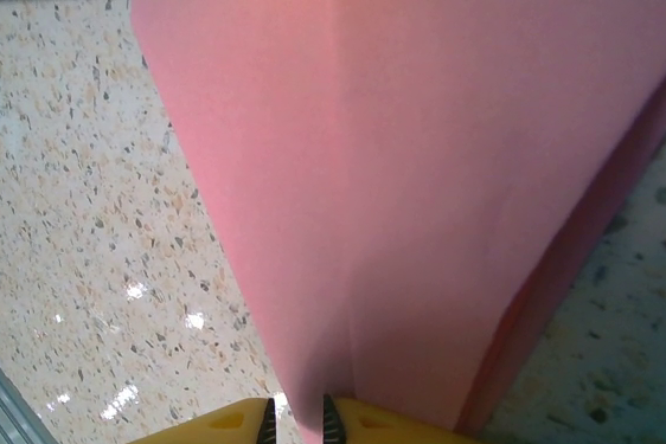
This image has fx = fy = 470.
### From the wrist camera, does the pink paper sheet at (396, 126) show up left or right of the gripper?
right

